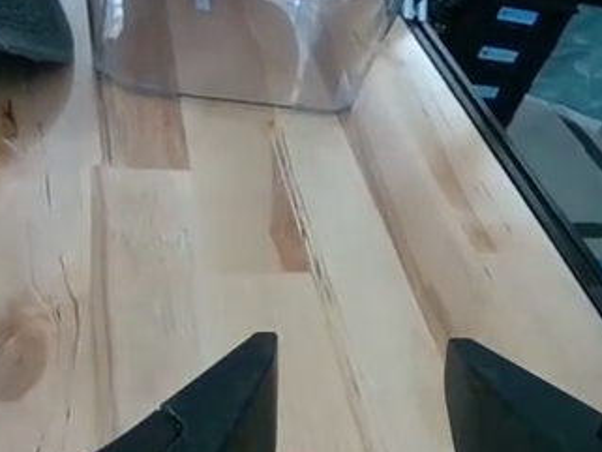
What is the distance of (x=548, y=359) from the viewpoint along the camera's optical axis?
0.839ft

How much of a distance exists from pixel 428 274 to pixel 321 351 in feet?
0.242

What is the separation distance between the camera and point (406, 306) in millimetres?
259

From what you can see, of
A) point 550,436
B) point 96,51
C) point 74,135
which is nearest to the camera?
point 550,436

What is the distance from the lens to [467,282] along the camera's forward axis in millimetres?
280

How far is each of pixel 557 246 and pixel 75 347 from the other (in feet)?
0.785

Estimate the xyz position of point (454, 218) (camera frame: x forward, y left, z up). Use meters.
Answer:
(0.312, -0.080, 0.004)

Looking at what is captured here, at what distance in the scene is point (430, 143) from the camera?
0.360 metres

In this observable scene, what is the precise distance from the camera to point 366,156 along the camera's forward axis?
1.099ft

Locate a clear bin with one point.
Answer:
(242, 23)

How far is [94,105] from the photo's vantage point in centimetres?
30.9

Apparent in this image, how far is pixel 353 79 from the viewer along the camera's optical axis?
342 mm

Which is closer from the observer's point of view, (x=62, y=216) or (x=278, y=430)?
(x=278, y=430)

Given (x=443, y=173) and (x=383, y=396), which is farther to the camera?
(x=443, y=173)

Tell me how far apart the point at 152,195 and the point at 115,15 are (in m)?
0.097

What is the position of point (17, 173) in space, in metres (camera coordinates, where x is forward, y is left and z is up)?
(0.262, 0.120, 0.022)

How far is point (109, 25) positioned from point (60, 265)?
13.5cm

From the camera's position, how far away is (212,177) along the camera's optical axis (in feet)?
0.955
